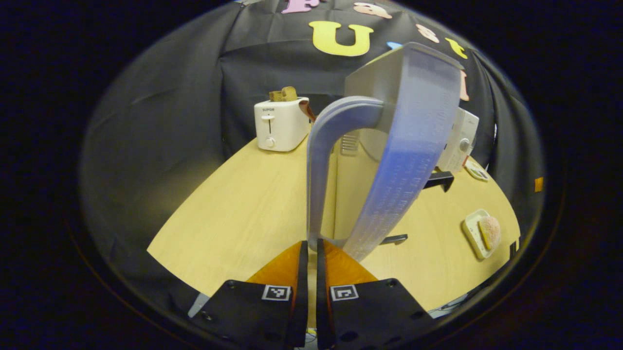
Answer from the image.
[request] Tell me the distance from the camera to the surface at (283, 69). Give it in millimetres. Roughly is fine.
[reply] Approximately 607 millimetres.
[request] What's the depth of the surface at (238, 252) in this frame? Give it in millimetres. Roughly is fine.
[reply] Close to 196 millimetres.
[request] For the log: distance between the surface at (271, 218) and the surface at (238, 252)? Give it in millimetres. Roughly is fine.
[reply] approx 92 millimetres
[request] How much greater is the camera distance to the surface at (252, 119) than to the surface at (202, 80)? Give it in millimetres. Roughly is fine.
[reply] That's about 298 millimetres.
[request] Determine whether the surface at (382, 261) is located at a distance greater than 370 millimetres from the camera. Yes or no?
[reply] No
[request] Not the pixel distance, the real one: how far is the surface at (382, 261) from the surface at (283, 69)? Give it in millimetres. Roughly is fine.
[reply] It comes to 923 millimetres.
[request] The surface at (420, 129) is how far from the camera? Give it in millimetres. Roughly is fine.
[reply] Approximately 52 millimetres.
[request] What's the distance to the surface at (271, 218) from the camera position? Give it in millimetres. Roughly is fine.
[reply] 261 millimetres.
